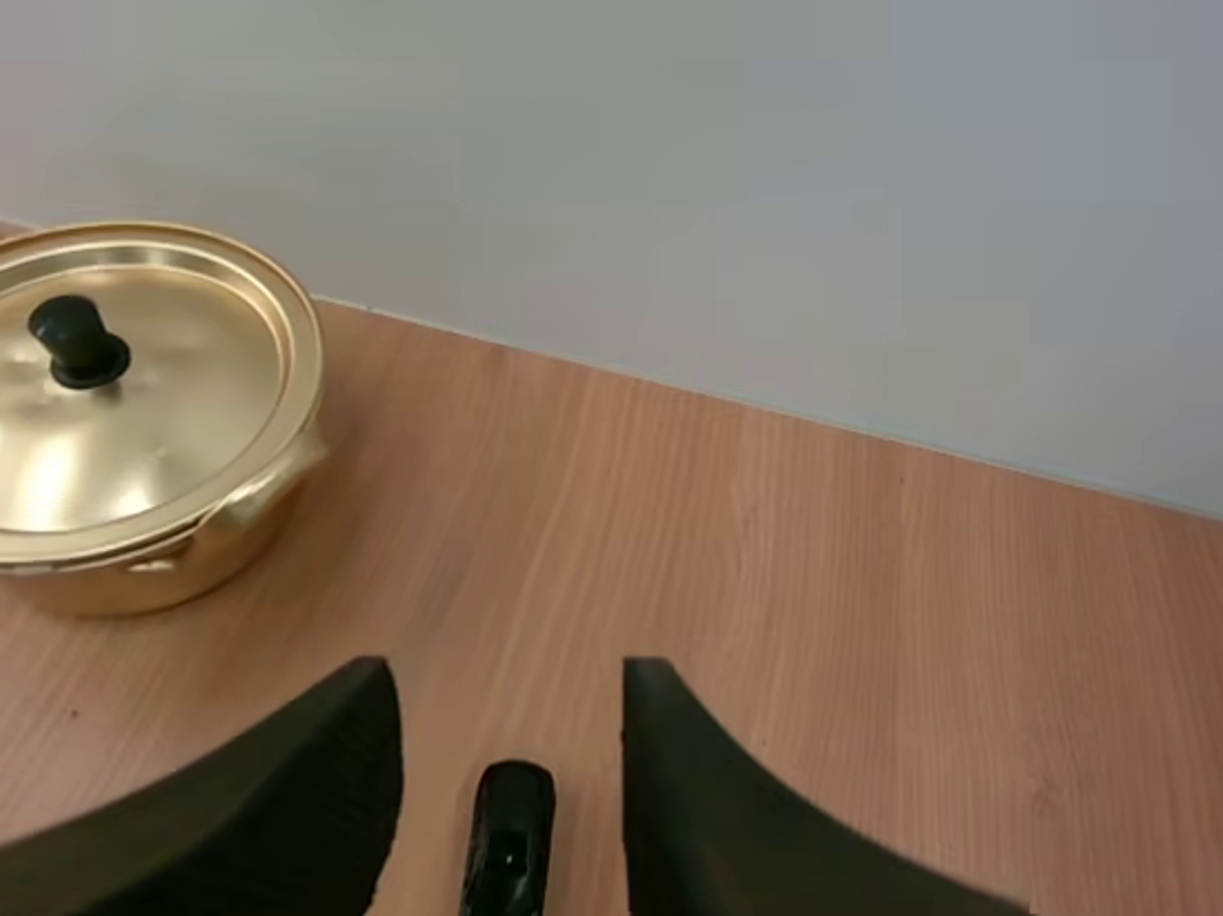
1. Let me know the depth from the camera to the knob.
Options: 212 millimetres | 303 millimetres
303 millimetres
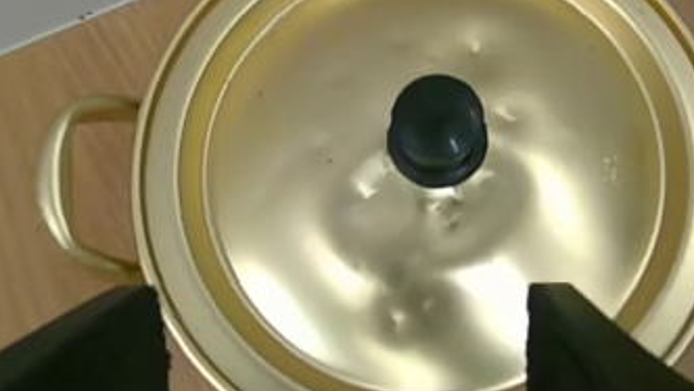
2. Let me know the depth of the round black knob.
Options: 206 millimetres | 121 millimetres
206 millimetres
